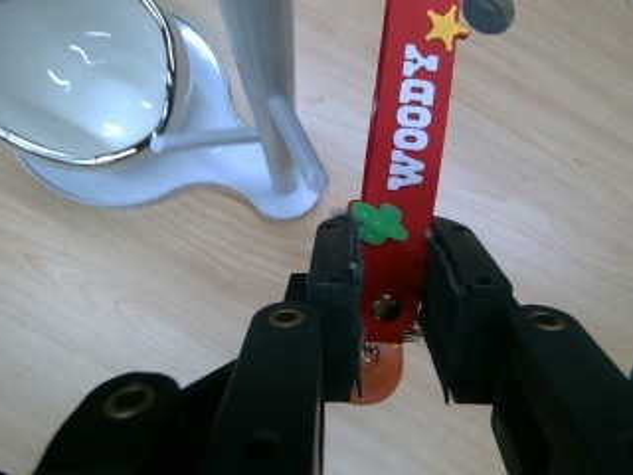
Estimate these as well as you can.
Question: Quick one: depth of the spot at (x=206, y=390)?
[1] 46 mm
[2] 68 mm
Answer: 2

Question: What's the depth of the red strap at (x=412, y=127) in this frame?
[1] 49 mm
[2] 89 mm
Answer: 2

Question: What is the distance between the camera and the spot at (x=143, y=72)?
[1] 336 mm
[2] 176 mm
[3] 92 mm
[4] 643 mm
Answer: 1

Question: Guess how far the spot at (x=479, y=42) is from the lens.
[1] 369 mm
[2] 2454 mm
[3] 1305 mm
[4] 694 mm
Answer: 1

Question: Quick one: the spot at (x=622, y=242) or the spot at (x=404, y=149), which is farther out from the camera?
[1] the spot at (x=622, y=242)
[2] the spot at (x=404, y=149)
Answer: 1

